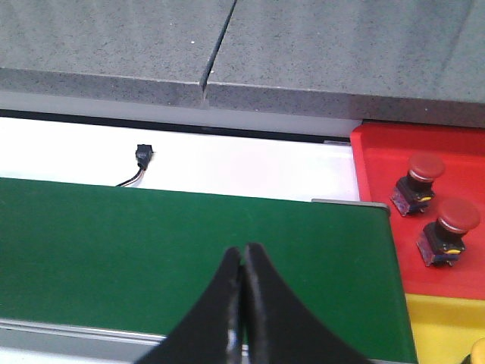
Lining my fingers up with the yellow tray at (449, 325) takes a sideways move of 7.7in right.
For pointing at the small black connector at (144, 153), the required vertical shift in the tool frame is down.
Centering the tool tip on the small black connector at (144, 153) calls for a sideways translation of 5.4in left.
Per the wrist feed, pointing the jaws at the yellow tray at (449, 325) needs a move down.
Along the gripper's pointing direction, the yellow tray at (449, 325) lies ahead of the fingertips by 7.5in.
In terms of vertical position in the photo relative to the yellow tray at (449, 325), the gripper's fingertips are further up.
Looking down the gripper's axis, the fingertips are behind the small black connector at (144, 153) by 15.4in.
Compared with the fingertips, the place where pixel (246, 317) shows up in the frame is lower.
